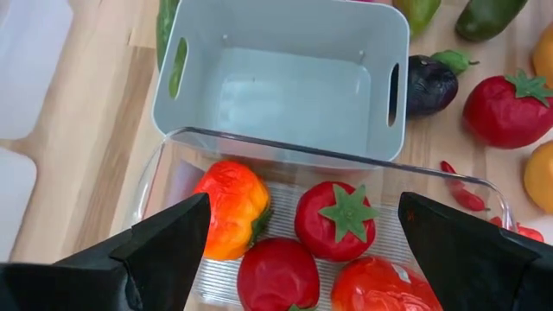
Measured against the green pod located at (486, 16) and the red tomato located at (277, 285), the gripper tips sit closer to the red tomato.
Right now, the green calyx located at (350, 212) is 111 mm from the gripper tips.
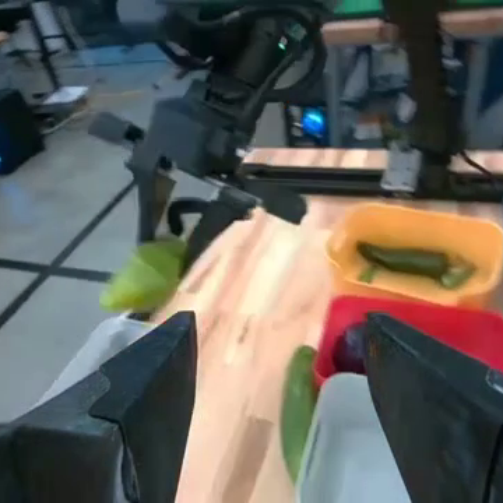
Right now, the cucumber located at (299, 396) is 378 mm from the gripper tips.
